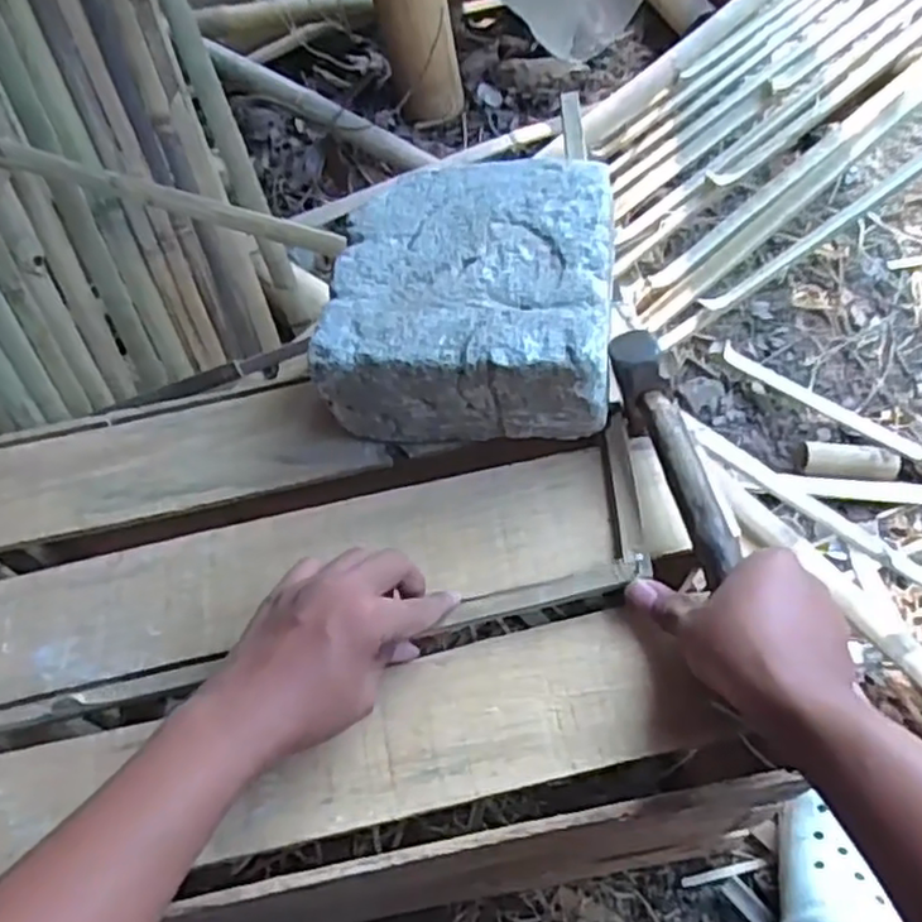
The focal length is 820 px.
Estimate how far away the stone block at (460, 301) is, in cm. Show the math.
Edges: (309, 341), (609, 341)
True size: about 21.7 cm
Size in pixels = 609 - 309 = 300 px
Distance from the camera = focal length * true size / size in pixels = 820 * 21.7 / 300 = 59.3 cm
